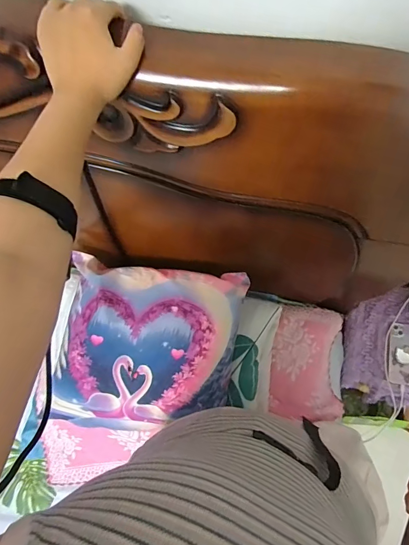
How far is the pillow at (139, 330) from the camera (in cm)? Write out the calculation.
Opposite edges: (63, 335), (231, 357)
Physical size ≈ 32.4 cm
Size in pixels = √((231 - 63)² + (357 - 335)²) = 169 px
Focal length ≈ 370 px
Distance = focal length · physical size / size in pixels = 370 · 32.4 / 169 = 70.9 cm
